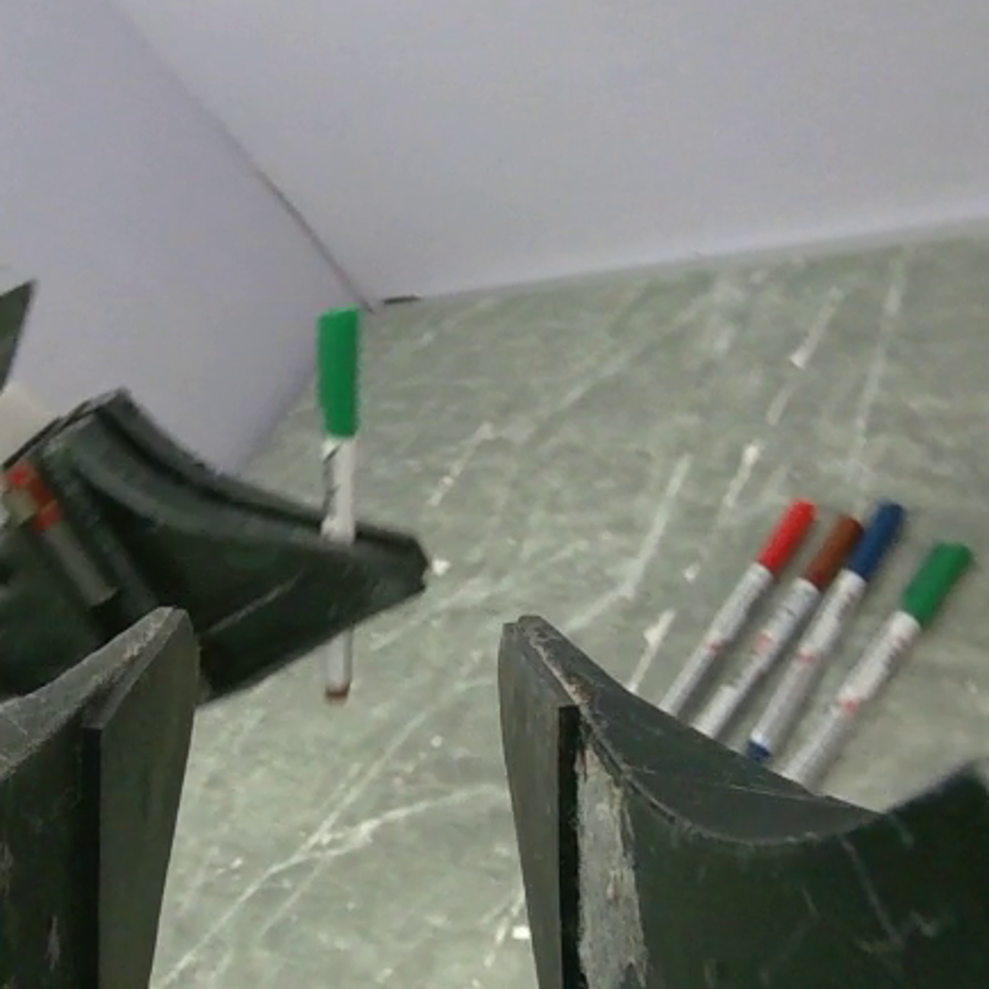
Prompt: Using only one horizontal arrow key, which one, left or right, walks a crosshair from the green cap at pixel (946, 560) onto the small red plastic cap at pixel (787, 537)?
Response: left

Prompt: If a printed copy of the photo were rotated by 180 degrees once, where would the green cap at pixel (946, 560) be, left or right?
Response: left

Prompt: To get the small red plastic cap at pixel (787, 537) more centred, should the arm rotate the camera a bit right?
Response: yes

